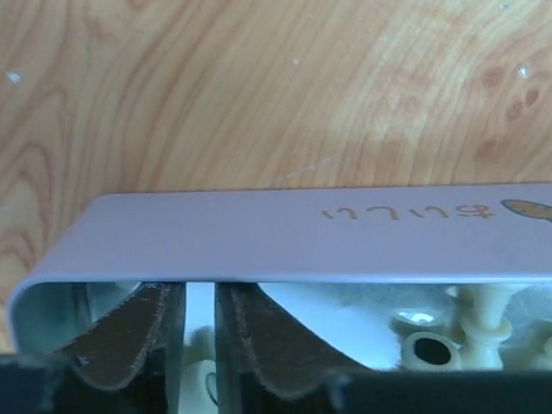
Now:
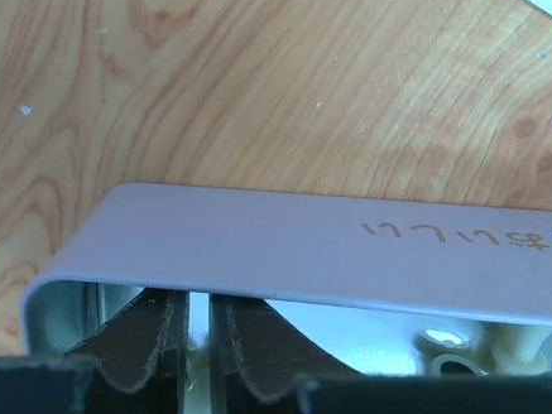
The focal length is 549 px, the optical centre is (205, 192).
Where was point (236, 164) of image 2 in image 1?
[219, 123]
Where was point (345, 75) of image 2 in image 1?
[320, 31]
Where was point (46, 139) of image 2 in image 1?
[34, 105]
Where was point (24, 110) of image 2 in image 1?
[13, 77]
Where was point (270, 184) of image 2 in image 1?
[253, 142]
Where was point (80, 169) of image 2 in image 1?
[68, 134]
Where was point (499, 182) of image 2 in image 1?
[471, 132]
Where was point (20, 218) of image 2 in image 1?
[10, 186]
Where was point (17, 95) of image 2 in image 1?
[5, 62]
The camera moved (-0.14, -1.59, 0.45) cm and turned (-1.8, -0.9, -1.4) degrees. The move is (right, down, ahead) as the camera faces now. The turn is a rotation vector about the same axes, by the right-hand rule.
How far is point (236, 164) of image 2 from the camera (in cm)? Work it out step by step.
Match in image 1: (219, 123)
Lens distortion: small
Without the rotation = (219, 123) rotated by (1.8, 0.9, 1.4) degrees = (230, 106)
Parallax in y = 106 − 164 = -58 px
Pixels from centre = 106 − 192 = -86 px
Depth = (focal length × move down − pixels from centre × move ahead) ÷ parallax = (549 × (-1.59) − (-86) × 0.45) ÷ (-58) = (-872.91 − (-38.7)) ÷ (-58) = -834.21 ÷ (-58) = 14.4 cm
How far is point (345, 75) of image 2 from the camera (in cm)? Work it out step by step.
Match in image 1: (320, 31)
Lens distortion: small
Without the rotation = (320, 31) rotated by (1.8, 0.9, 1.4) degrees = (334, 15)
Parallax in y = 15 − 75 = -60 px
Pixels from centre = 15 − 192 = -177 px
Depth = (focal length × move down − pixels from centre × move ahead) ÷ parallax = (549 × (-1.59) − (-177) × 0.45) ÷ (-60) = (-872.91 − (-79.65)) ÷ (-60) = -793.26 ÷ (-60) = 13.2 cm
